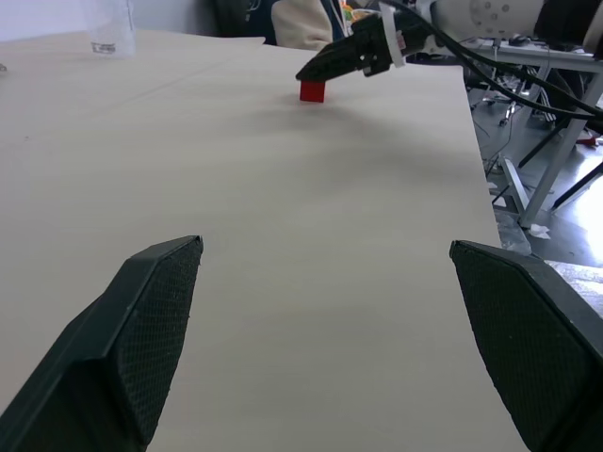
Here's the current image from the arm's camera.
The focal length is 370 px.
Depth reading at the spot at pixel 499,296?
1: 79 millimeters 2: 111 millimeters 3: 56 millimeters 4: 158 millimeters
1
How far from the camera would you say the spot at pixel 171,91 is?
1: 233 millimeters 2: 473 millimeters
2
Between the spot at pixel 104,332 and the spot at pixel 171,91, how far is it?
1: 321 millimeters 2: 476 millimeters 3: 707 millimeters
2
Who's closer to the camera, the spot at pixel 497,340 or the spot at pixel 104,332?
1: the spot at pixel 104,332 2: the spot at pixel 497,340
1
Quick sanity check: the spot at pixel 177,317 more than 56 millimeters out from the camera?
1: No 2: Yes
2
